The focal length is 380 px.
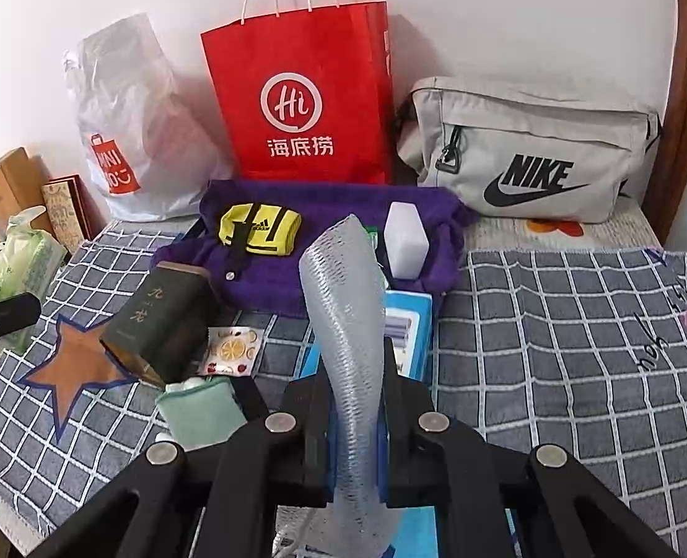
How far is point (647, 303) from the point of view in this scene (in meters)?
0.338

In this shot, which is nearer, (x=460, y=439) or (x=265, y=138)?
(x=460, y=439)

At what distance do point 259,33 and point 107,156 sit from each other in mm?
283

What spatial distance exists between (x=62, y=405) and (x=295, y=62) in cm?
50.0

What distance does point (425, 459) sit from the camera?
7.2 cm

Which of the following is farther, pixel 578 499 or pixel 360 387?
pixel 360 387

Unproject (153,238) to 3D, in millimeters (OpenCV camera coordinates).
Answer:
(-297, -59, 542)

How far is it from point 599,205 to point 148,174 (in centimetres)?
63.6

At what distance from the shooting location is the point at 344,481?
92mm

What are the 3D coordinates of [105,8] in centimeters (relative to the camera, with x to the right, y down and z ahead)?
(-46.2, -49.8, 47.8)

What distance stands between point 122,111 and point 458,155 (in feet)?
1.492

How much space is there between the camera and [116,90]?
0.402 metres

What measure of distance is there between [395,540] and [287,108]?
48.9 centimetres

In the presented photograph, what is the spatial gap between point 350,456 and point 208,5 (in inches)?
25.72

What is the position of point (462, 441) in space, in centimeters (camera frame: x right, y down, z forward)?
(2.4, 3.4, 7.0)

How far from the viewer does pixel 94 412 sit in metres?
0.326

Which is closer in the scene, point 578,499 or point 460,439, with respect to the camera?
point 578,499

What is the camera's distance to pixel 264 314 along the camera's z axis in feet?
1.342

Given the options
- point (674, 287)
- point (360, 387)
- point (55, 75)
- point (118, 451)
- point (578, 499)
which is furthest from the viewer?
point (55, 75)

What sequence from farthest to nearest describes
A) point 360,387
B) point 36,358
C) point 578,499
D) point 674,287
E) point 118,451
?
1. point 36,358
2. point 674,287
3. point 118,451
4. point 360,387
5. point 578,499

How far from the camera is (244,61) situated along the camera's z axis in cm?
42.7

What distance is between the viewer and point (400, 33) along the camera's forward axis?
0.468m

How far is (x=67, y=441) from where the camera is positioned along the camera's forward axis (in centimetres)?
30.0
